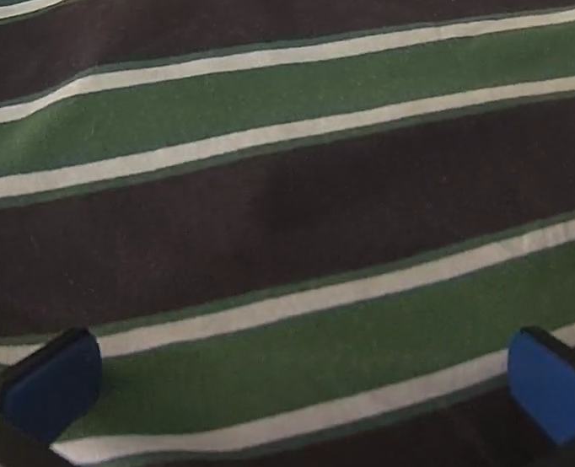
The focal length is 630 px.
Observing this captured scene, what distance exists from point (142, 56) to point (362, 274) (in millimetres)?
101

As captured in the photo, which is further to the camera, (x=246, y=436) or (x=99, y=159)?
(x=99, y=159)

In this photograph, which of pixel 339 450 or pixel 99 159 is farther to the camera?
pixel 99 159

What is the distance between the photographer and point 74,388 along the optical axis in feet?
0.420

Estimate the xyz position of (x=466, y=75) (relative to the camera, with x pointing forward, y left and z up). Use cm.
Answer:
(19.9, -6.0, 5.2)

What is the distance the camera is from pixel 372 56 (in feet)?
0.663

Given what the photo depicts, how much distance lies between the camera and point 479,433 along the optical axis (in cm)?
14.7

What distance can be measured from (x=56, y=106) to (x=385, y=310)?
11.8 centimetres

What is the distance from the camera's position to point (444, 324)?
160mm

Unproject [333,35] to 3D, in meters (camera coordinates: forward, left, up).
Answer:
(0.205, -0.015, 0.067)

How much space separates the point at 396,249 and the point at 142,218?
7.1 cm

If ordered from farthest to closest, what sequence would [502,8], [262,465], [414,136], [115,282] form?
[502,8] > [414,136] > [115,282] > [262,465]

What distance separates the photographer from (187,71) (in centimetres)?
19.6

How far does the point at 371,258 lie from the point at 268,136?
0.049 meters

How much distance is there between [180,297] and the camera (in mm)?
163

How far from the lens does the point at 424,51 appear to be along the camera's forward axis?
0.668ft

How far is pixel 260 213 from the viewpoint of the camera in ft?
0.571

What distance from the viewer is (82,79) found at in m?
0.191

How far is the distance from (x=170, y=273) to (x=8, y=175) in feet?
0.201

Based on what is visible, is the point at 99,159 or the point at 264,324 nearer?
the point at 264,324

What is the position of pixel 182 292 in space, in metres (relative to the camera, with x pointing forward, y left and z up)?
(0.164, 0.027, -0.016)

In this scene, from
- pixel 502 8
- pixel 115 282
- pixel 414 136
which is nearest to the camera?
pixel 115 282

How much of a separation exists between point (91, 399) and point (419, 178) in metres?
0.108
